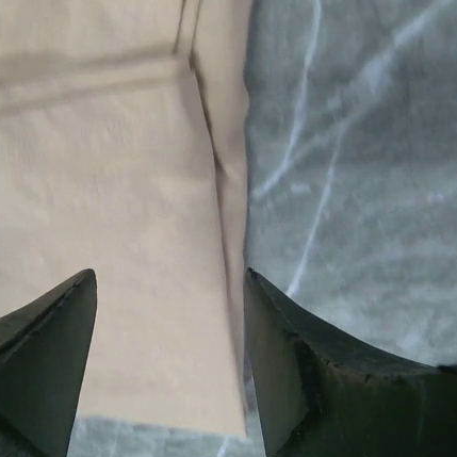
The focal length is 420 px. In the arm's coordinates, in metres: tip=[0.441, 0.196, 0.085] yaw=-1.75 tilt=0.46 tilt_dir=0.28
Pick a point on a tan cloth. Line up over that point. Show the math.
Tan cloth: pixel (23, 144)
Going straight down, the gripper lands at: (201, 209)
Error right in the image ~ -0.086 m
Error up in the image ~ 0.029 m
Image right, in the arm's axes = (cos(yaw), sin(yaw)) = (cos(-1.75), sin(-1.75)) = (-0.178, -0.984)
Image up, in the arm's axes = (-sin(yaw), cos(yaw)) = (0.984, -0.178)
Move = error right * image right + error up * image up = -0.086 * (-0.178, -0.984) + 0.029 * (0.984, -0.178) = (0.044, 0.079) m
Target = tip + move = (0.441, 0.196) + (0.044, 0.079) = (0.485, 0.275) m
Length of the move = sqrt(0.044**2 + 0.079**2) = 0.090 m
Already lined up (within 0.02 m)? 0.090 >= 0.02, so no
